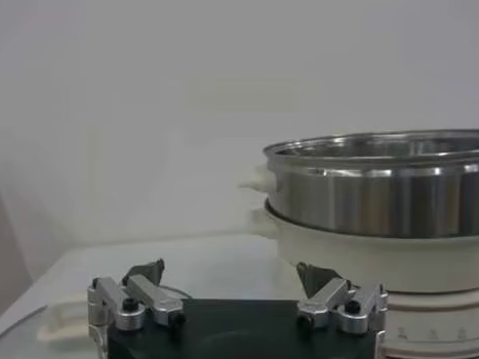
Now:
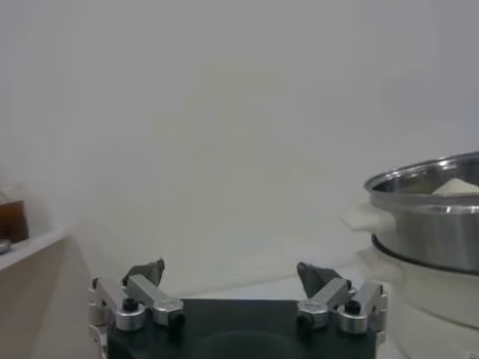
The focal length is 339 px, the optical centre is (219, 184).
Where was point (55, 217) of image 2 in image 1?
out of view
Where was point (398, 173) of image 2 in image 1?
[299, 144]
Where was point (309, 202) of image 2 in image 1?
[231, 165]
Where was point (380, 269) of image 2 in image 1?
[262, 225]
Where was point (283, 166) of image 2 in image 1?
[210, 127]
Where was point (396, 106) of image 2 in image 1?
[322, 83]
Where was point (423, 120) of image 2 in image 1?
[343, 100]
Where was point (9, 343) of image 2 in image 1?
out of view
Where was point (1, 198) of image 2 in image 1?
out of view
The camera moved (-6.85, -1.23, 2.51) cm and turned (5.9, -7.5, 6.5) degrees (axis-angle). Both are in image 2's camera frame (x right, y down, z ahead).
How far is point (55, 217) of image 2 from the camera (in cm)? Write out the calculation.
Same point in image 1: out of view, so can't triangulate
Depth ~ 76.8 cm
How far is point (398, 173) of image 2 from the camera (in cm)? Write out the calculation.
Same point in image 1: (299, 144)
Lens distortion: small
With the camera's turn undone = (299, 144) rotated by (-5.9, 7.5, -6.5) degrees = (343, 167)
Disparity in x = 343 - 398 = -55 px
Pixels from centre = 343 - 219 = 124 px
Depth = (focal length * move right - pixels from centre * move ahead) / disparity = (339 * (-6.85) - 124 * 2.51) / (-55) = (-2322.15 - 311.24) / (-55) = -2633.39 / (-55) = 47.9 cm
